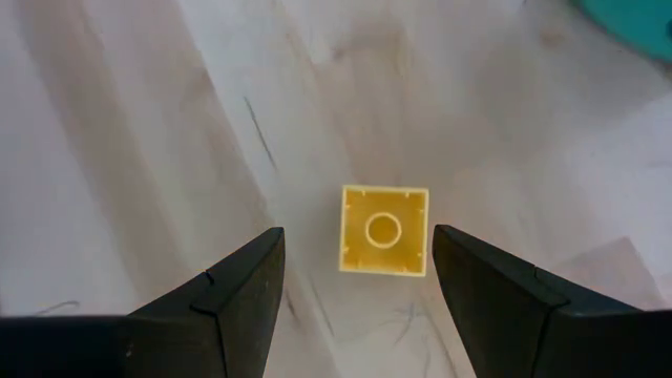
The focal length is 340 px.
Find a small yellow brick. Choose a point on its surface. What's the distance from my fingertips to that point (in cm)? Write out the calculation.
Where the fingertips would meet: pixel (368, 247), depth ~ 10.9 cm
Small yellow brick: pixel (383, 210), depth ~ 12.9 cm
Ahead = object depth - fingertip depth = 12.9 - 10.9 = 2.0 cm
Right of the fingertips ~ 0.8 cm
Down from the fingertips ~ -1.0 cm
Total distance = sqrt(ahead**2 + right**2 + down**2) = sqrt(2.0**2 + 0.8**2 + (-1.0)**2) = 2.4 cm
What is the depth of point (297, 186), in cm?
15.2
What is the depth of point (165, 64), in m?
0.16
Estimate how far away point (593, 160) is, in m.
0.14
